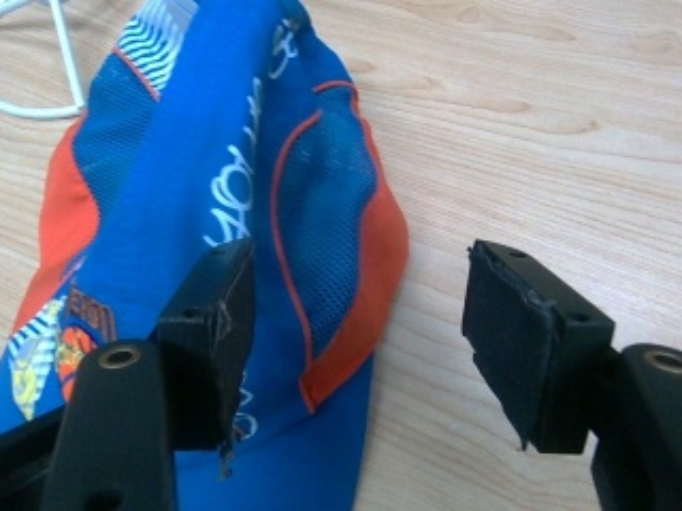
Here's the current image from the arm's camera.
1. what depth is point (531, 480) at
About 17.0 cm.
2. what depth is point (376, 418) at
About 17.9 cm.
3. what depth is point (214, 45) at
About 12.2 cm.
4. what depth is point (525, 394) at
About 8.0 cm.
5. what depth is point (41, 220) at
About 20.9 cm.
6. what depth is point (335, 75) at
About 20.1 cm.
